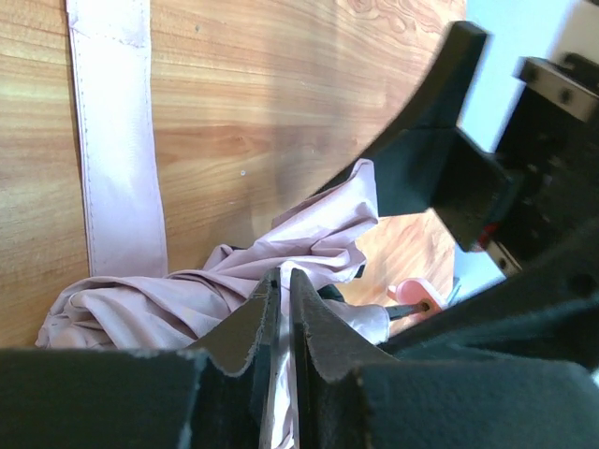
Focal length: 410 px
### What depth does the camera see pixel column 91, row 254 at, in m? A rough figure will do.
0.13

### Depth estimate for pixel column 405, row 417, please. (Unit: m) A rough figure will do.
0.03

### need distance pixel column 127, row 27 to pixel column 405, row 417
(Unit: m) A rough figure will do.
0.15

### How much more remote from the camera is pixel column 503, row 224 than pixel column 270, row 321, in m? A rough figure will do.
0.10

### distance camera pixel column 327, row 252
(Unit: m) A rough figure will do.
0.16

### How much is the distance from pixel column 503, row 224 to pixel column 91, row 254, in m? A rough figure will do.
0.18

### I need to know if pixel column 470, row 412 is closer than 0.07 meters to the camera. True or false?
true

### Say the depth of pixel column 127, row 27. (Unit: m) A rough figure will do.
0.14

